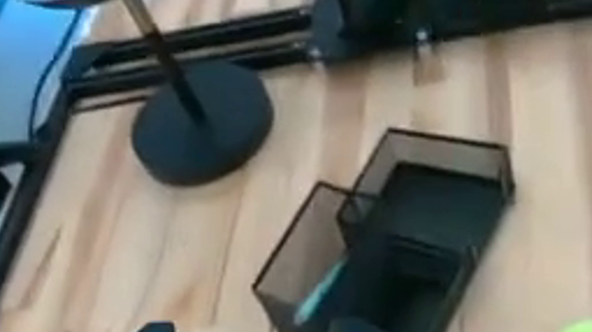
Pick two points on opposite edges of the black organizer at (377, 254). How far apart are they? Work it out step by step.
Physical span ≈ 14.2 cm
Edges: (304, 204), (466, 285)
Span in pixels = √((466 - 304)² + (285 - 204)²) = 181 px
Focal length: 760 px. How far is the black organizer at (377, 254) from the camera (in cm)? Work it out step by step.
Depth = focal length · physical span / span in pixels = 760 · 14.2 / 181 = 59.6 cm
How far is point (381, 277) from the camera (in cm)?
60.0
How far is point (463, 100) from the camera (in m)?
0.695
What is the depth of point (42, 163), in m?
0.863
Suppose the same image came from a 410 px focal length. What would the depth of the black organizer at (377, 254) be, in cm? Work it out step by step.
Depth = focal length · physical span / span in pixels = 410 · 14.2 / 181 = 32.2 cm
